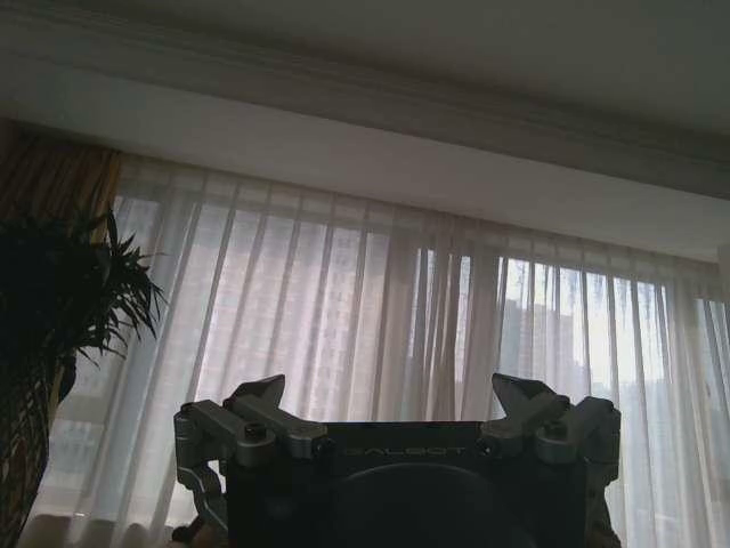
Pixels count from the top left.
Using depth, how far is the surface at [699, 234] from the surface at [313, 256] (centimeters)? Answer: 211.0 cm.
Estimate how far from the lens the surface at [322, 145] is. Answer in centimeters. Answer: 206.0 cm.
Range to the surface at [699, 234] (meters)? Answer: 2.400 m.
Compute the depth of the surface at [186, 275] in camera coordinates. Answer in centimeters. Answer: 245.3 cm.
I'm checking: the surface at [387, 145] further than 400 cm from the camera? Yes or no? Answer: No.
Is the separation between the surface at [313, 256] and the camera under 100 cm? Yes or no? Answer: No.
